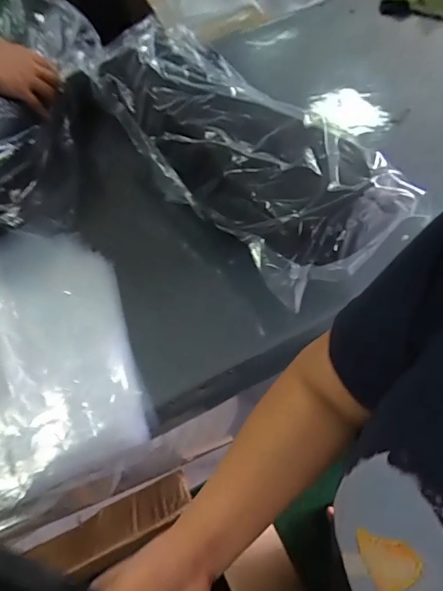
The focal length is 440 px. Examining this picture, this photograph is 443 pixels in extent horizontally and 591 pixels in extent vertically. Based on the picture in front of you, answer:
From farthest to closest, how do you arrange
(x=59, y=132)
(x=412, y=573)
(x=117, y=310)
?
(x=59, y=132), (x=117, y=310), (x=412, y=573)

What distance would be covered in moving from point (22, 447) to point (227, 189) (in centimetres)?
44.8

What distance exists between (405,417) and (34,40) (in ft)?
2.943

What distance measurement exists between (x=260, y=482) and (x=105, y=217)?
0.809 m

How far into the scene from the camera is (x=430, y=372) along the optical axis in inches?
15.26

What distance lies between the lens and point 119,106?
2.509 feet

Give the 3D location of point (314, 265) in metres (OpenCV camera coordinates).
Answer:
(0.115, -0.037, 0.537)

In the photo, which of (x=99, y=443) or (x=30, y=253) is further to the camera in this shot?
(x=30, y=253)

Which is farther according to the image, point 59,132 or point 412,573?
point 59,132

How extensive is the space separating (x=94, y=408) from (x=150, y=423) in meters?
0.079

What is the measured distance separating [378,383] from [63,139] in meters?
0.768

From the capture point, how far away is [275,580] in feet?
2.306

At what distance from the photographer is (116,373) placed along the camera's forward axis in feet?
2.055

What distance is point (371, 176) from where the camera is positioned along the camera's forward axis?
0.543 metres

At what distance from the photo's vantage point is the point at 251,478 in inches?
14.95

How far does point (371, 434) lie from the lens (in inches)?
16.13

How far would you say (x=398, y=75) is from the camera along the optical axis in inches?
39.46

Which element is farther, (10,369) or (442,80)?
(442,80)

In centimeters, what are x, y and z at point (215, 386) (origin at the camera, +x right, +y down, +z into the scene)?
(-0.8, 13.2, 63.3)

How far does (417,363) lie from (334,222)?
20.4 centimetres

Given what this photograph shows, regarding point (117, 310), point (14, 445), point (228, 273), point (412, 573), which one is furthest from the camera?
point (228, 273)

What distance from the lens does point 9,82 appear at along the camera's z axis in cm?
73.0

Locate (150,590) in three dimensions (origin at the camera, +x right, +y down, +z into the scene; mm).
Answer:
(-53, 221, 326)
